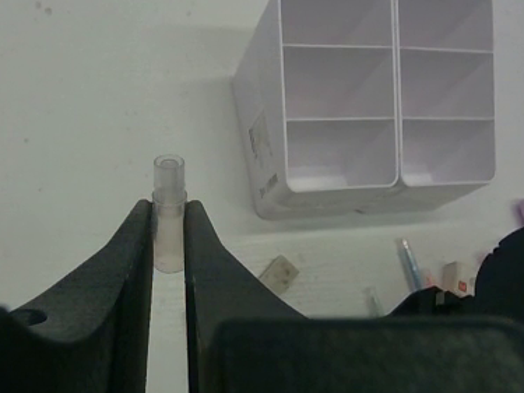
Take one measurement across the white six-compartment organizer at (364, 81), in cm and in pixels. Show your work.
Actual size: about 21.4 cm
Edges: (235, 98), (494, 92)
Size in pixels = sqrt((494 - 235)^2 + (98 - 92)^2) = 259 px
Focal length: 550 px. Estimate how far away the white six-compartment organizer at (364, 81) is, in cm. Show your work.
Depth = focal length * actual size / size in pixels = 550 * 21.4 / 259 = 45.4 cm
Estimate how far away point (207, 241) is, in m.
0.115
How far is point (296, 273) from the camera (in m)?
0.432
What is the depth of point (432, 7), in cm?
44.7
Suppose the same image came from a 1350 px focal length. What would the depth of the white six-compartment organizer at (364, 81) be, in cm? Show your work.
Depth = focal length * actual size / size in pixels = 1350 * 21.4 / 259 = 111.5 cm
